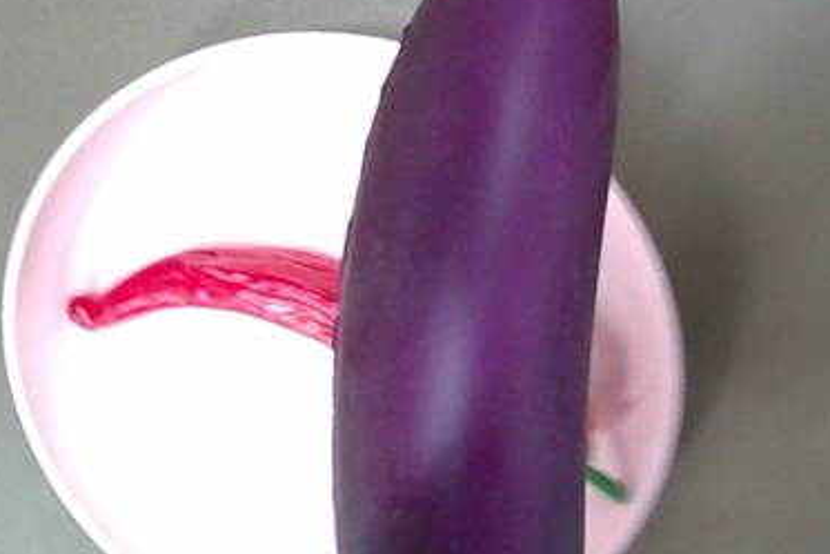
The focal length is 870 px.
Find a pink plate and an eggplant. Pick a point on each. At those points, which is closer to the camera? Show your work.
Pink plate: at (176, 426), depth ≈ 27.9 cm
Eggplant: at (479, 214), depth ≈ 10.6 cm
Depths: 10.6 < 27.9
Answer: eggplant
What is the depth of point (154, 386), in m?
0.274
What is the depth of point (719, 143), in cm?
24.8
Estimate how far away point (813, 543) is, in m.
0.291
